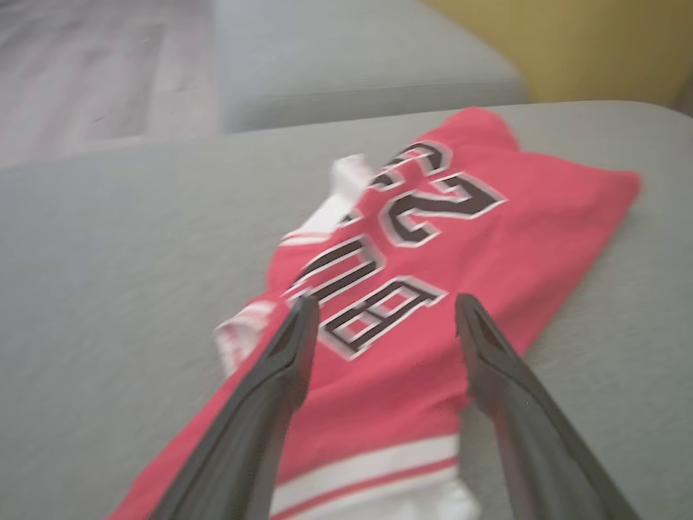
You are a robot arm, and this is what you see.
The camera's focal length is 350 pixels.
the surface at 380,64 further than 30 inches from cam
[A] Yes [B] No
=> B
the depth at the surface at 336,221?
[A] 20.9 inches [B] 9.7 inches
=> B
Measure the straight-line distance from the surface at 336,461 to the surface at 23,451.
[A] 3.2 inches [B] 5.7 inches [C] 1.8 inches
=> B
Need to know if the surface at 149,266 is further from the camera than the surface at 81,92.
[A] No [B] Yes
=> A
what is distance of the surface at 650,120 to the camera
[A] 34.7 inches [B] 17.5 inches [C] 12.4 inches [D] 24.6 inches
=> B
